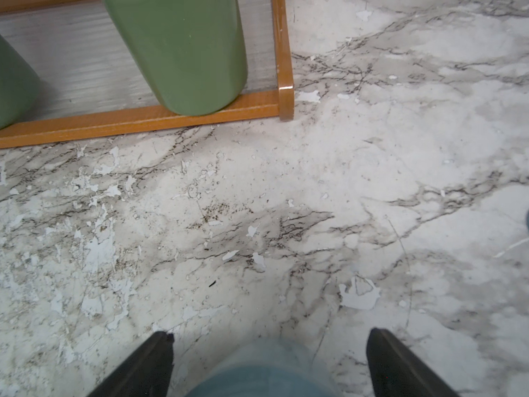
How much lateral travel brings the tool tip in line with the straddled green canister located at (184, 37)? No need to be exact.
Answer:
Left: 5 centimeters
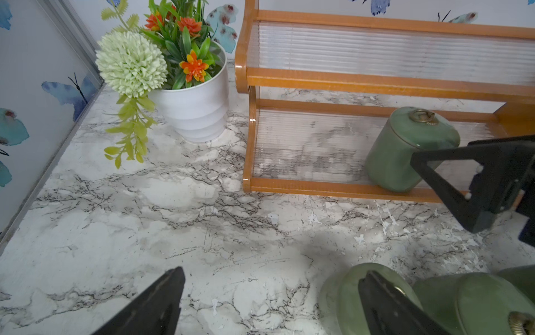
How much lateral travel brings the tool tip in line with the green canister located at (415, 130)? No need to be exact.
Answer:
Right: 17 centimeters
